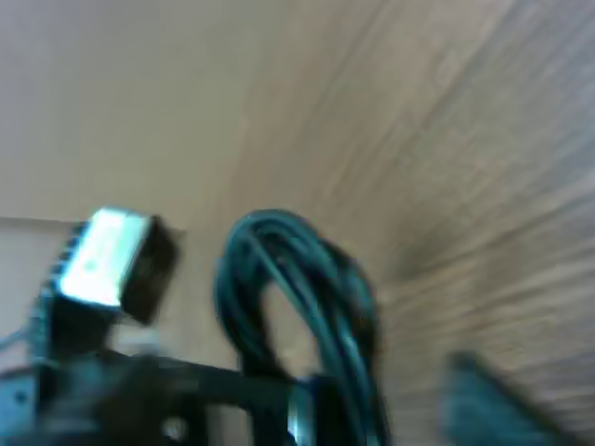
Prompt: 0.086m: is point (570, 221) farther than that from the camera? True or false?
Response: True

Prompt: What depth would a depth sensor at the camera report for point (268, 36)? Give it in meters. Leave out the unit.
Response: 0.523

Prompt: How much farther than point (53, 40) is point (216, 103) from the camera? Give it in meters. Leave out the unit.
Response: 0.124

